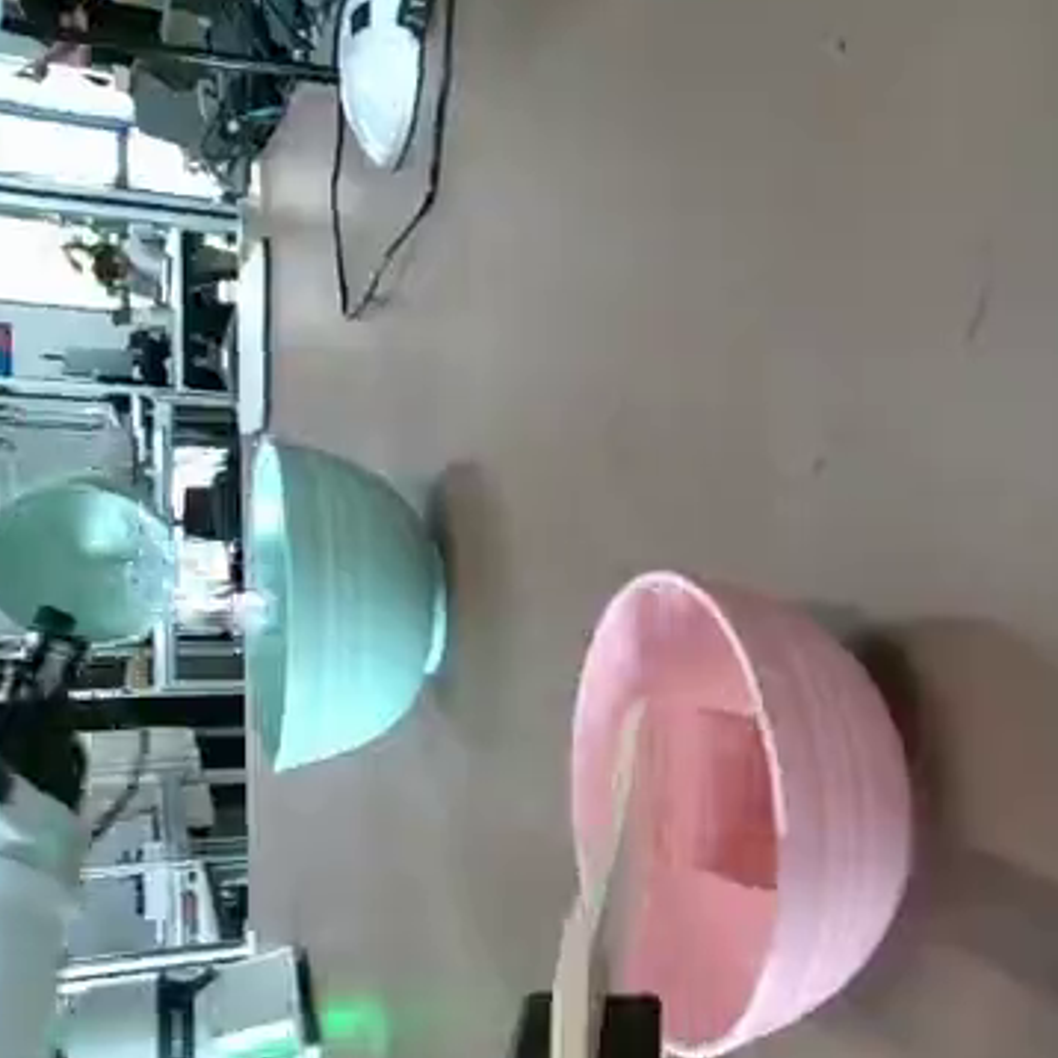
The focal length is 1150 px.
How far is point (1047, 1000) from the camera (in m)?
0.245
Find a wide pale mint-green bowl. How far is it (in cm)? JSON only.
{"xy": [347, 642], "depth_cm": 61.7}
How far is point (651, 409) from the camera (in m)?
0.423
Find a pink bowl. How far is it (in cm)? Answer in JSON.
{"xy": [781, 938], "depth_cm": 23.7}
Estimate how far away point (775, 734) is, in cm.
23.7
